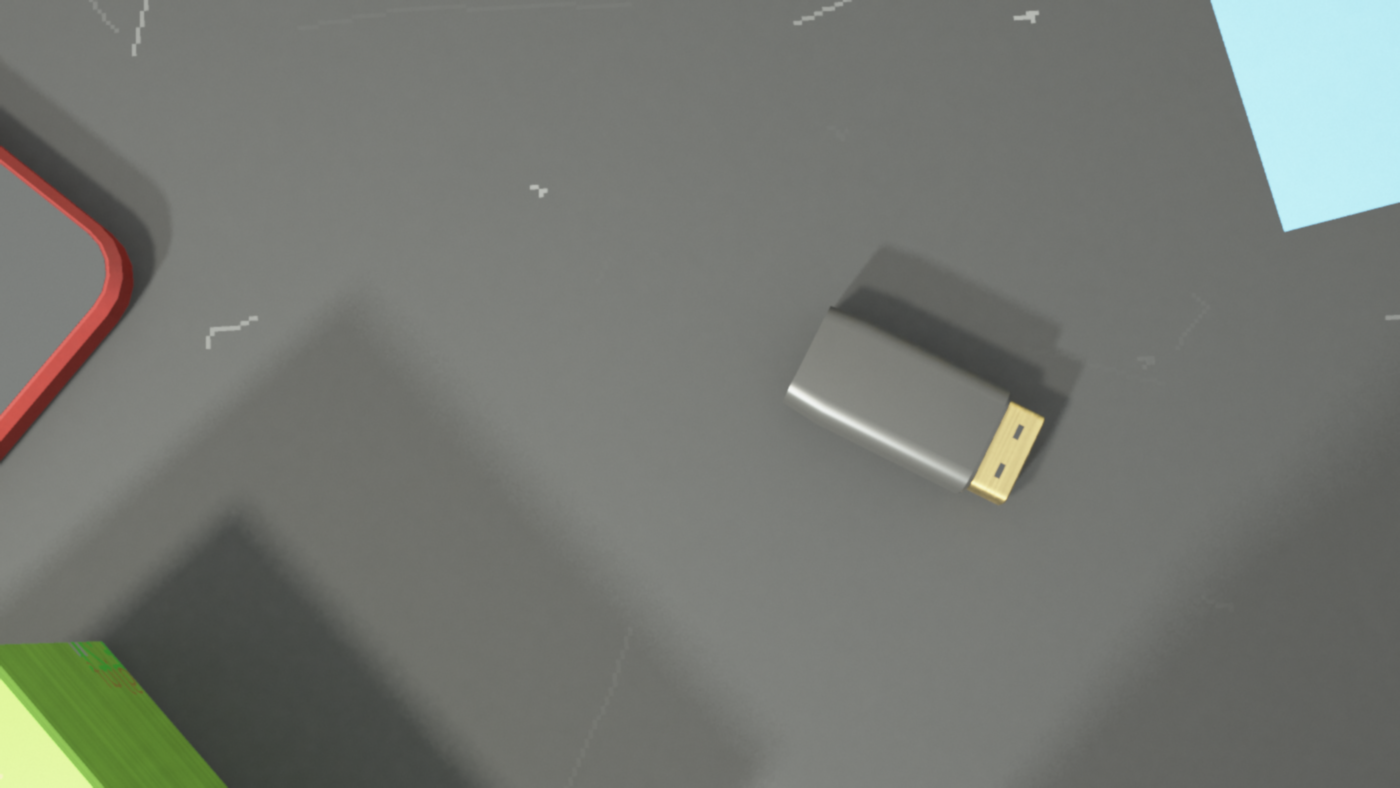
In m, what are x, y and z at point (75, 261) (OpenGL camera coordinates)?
(-0.096, 0.020, -0.252)

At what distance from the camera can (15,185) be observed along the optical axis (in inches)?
9.97

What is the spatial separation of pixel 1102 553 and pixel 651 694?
2.89 inches

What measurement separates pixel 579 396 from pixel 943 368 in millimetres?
57

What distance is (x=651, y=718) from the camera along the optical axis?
25.0 cm

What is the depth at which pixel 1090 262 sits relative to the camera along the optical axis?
260 millimetres

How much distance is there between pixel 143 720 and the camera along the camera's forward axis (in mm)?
239

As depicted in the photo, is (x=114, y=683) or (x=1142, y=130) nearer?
(x=114, y=683)

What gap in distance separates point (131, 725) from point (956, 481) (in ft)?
0.411

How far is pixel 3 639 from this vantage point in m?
0.252

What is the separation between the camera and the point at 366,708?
0.821 feet

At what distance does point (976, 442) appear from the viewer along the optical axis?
245 millimetres

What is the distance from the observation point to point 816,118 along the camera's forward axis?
263 mm

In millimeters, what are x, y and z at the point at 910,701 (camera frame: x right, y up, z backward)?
(32, -47, -250)

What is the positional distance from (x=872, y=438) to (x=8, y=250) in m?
0.136

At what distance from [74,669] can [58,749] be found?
0.026 m

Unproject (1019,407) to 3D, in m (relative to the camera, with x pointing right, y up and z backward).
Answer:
(0.049, -0.002, -0.249)

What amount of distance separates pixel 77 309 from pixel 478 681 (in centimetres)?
8.4

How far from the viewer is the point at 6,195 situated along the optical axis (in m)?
0.253
